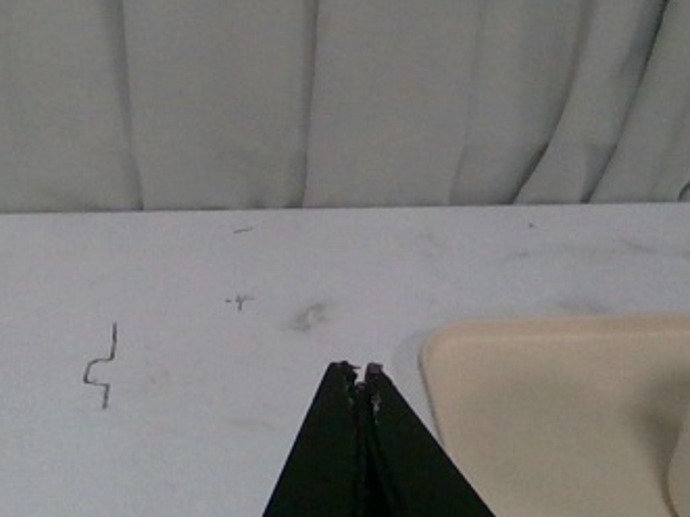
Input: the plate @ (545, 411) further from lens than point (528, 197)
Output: No.
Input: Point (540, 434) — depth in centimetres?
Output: 45.0 cm.
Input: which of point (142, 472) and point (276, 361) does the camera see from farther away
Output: Point (276, 361).
